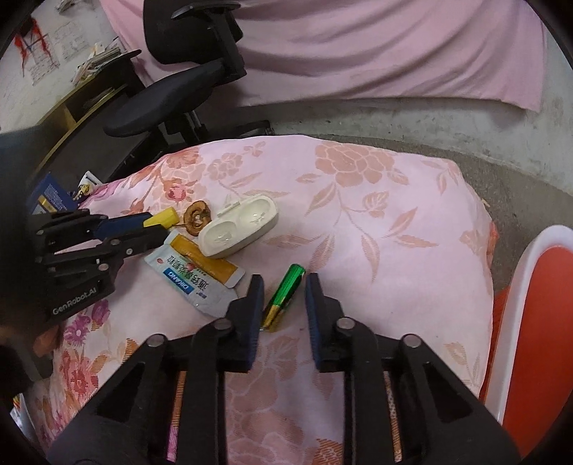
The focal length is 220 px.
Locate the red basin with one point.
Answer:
(537, 333)

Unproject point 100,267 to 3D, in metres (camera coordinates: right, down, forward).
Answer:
(-0.110, 0.024, 0.097)

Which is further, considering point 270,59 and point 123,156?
point 123,156

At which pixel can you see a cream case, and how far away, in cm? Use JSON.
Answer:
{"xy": [239, 226], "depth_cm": 14.1}

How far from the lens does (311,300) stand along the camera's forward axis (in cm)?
9.2

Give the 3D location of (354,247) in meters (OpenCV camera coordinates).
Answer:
(0.041, 0.011, 0.121)

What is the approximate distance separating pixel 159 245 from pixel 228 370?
0.117m

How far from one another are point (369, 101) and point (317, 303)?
92.6cm

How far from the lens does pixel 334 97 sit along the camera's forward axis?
72.1cm

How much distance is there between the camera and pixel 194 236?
0.148 m

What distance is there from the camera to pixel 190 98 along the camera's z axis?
0.430m

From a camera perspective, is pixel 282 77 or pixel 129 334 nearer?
pixel 129 334

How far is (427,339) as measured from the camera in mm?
78

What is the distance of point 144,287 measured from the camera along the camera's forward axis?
0.402 ft

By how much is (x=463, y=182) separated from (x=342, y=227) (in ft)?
0.411

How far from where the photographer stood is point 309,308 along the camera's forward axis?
0.303 ft

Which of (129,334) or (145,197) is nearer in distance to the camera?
(129,334)

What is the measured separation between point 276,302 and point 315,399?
0.052m

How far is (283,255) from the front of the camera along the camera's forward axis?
13.0cm

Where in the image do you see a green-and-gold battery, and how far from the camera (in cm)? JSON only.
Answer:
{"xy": [285, 299], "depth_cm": 10.6}
